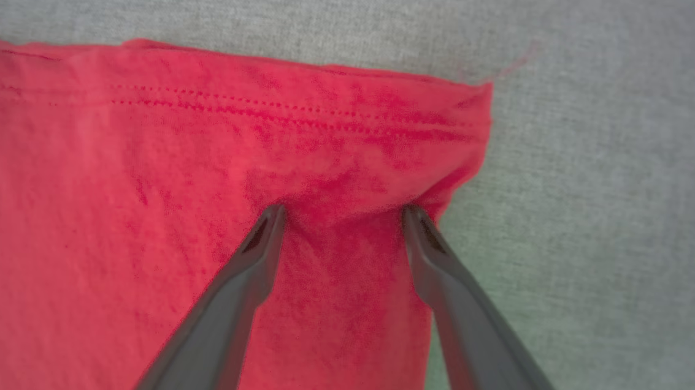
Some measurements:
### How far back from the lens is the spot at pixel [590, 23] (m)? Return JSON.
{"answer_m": 0.104}

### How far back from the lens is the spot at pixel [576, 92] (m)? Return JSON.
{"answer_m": 0.105}

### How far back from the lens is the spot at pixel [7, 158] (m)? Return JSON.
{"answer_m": 0.107}

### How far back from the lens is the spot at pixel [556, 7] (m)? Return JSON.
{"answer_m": 0.104}

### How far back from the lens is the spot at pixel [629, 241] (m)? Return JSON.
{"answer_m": 0.104}

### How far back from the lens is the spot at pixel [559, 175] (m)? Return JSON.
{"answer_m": 0.107}

